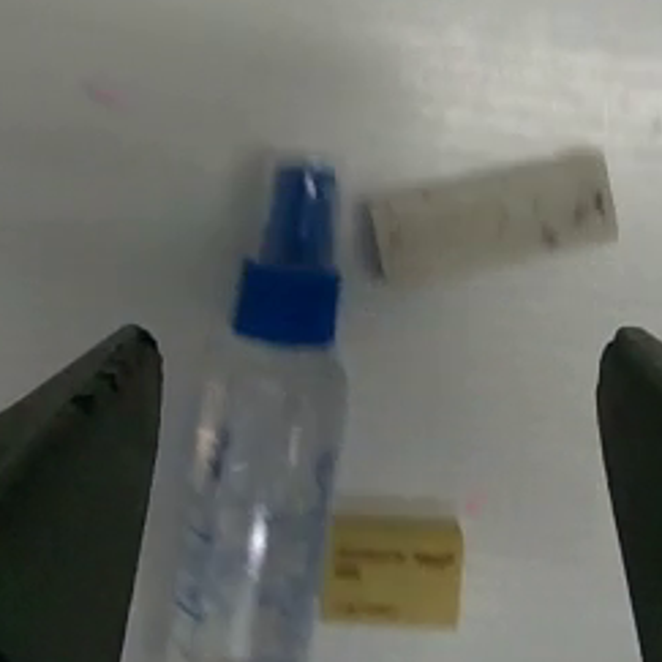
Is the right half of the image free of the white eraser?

No

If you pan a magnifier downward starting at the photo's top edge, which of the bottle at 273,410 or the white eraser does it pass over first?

The white eraser

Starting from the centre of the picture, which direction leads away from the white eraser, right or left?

Left

